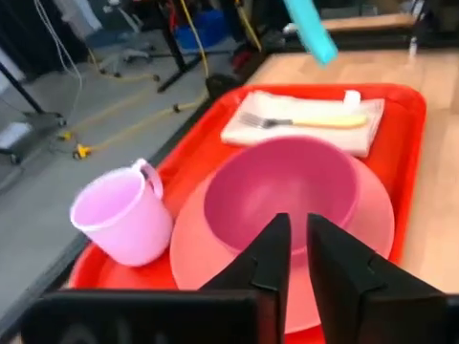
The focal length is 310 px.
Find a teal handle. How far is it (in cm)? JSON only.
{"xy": [316, 39], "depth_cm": 24.5}
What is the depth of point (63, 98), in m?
3.614
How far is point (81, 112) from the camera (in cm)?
316.5
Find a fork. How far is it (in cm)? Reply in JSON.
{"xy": [336, 122], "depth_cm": 45.3}
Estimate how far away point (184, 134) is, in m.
0.547
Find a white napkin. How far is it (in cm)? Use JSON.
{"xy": [263, 104], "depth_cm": 54.1}
